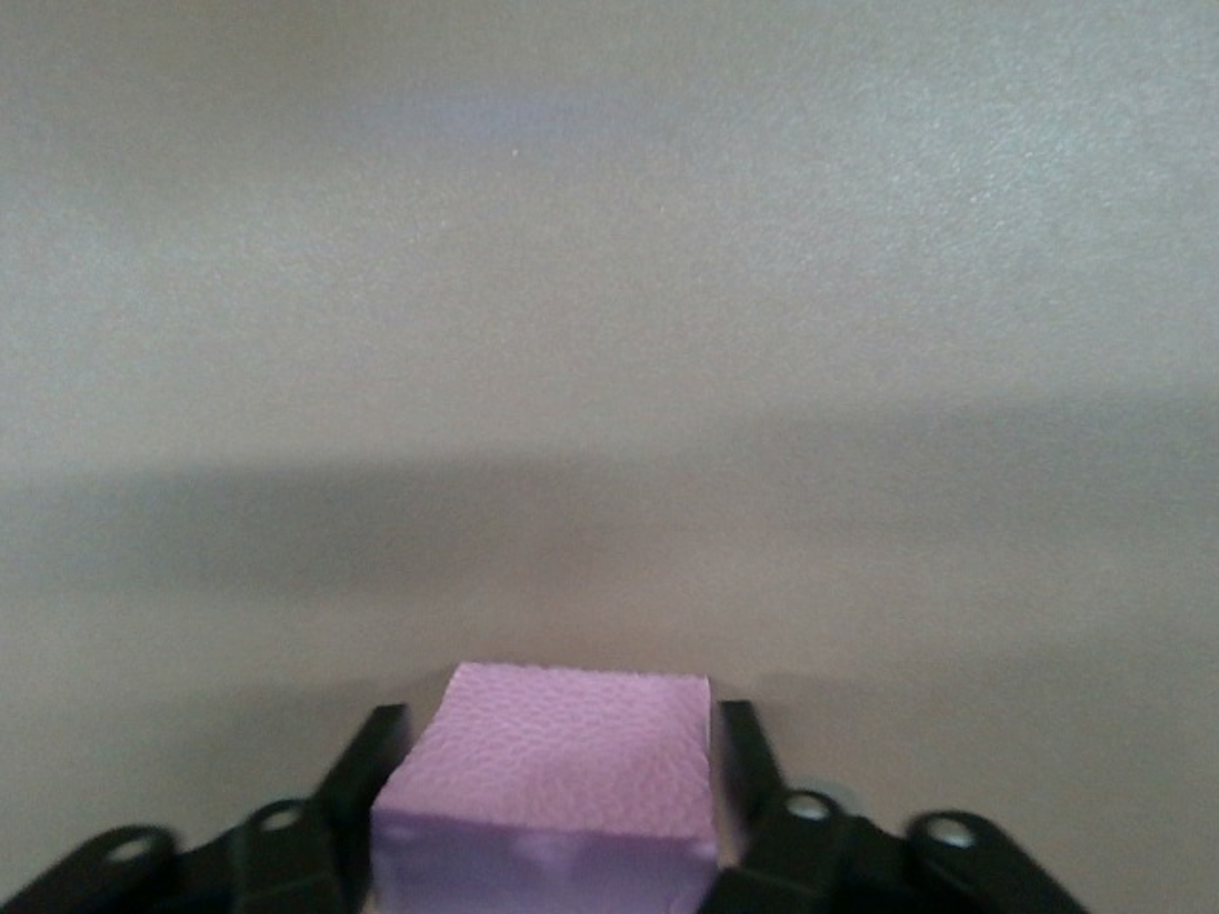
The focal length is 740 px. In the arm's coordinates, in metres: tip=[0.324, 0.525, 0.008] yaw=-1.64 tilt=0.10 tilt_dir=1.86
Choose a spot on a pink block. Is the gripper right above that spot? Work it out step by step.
Pink block: at (572, 770)
Going straight down, the gripper lands at: (565, 728)
Error right in the image ≈ 0.006 m
Error up in the image ≈ 0.009 m (measured in the arm's xy plane; from this camera angle, the point appears below the landing spot)
Image right, in the arm's axes = (cos(yaw), sin(yaw)) = (cos(-1.64), sin(-1.64)) = (-0.069, -0.998)
Image up, in the arm's axes = (-sin(yaw), cos(yaw)) = (0.998, -0.069)
Move = error right · image right + error up · image up = 0.006 · (-0.069, -0.998) + 0.009 · (0.998, -0.069) = (0.009, -0.007) m
Target = tip + move = (0.324, 0.525) + (0.009, -0.007) = (0.333, 0.518) m
Distance to move = √(0.009² + (-0.007)²) = 0.011 m
Lined up (within 0.02 m)? 0.011 < 0.02, so yes
